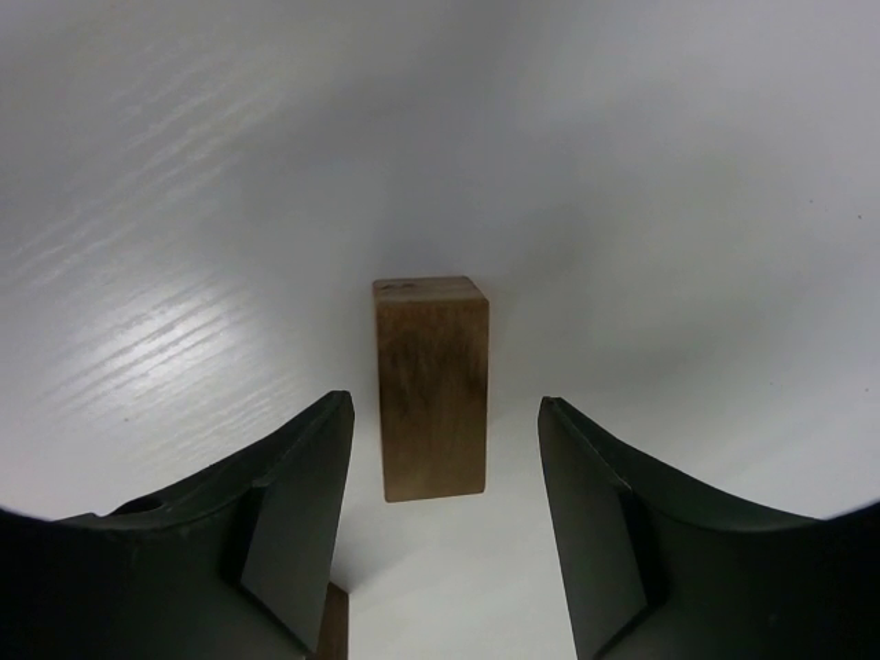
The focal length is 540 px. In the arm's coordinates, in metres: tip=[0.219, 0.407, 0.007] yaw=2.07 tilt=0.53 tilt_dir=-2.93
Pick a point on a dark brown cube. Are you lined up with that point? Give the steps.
Dark brown cube: pixel (432, 319)
Going straight down, the gripper lands at: (439, 415)
Error right in the picture ≈ -0.002 m
Error up in the picture ≈ 0.028 m
Picture right, in the arm's axes = (cos(yaw), sin(yaw)) = (cos(2.07), sin(2.07)) = (-0.479, 0.878)
Picture up, in the arm's axes = (-sin(yaw), cos(yaw)) = (-0.878, -0.479)
Move = error right × picture right + error up × picture up = -0.002 × (-0.479, 0.878) + 0.028 × (-0.878, -0.479) = (-0.024, -0.015) m
Target = tip + move = (0.219, 0.407) + (-0.024, -0.015) = (0.195, 0.392) m
Distance to move = √((-0.024)² + (-0.015)²) = 0.028 m
Lined up (within 0.02 m)? 0.028 ≥ 0.02, so no
